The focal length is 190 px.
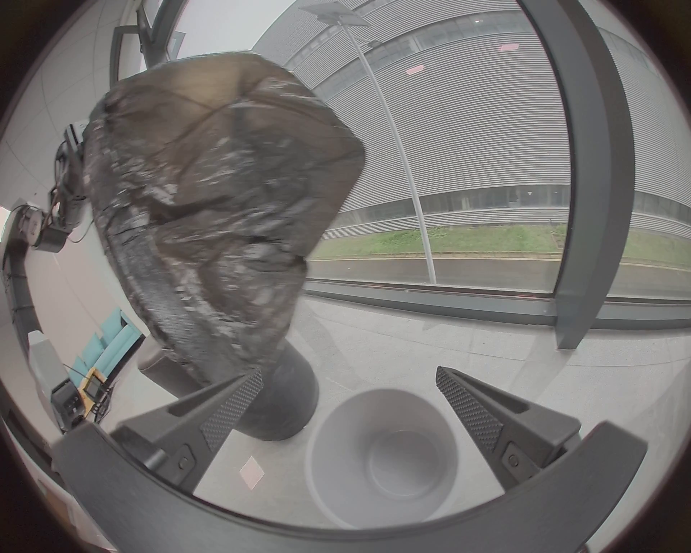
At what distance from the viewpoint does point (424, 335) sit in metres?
0.576

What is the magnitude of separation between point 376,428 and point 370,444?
0.221ft

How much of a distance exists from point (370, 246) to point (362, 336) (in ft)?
1.118

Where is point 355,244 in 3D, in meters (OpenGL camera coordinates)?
(0.043, 0.129, -0.737)

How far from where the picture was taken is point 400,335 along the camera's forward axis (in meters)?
0.620

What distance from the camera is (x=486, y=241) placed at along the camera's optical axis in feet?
1.472

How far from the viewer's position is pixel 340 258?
2.770 ft

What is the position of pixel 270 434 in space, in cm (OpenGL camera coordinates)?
(-20.1, -42.6, -39.3)

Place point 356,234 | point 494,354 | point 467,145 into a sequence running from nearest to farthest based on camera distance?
point 467,145 → point 494,354 → point 356,234

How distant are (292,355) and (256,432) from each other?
0.775 feet

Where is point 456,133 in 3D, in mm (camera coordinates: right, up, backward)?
(259, 331, -324)

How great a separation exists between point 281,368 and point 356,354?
29.1 cm

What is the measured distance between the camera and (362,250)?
0.742 meters

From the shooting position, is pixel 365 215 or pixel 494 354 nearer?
pixel 494 354

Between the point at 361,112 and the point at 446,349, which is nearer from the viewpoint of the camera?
the point at 361,112

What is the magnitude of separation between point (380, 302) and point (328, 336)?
0.257 m

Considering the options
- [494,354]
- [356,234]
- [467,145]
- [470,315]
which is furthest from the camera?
[356,234]

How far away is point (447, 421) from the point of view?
192mm

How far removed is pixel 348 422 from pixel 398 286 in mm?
554

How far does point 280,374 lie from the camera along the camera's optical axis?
414 millimetres

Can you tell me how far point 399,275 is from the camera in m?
0.722

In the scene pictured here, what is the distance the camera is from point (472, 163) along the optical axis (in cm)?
34.9

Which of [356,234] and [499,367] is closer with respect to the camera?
[499,367]
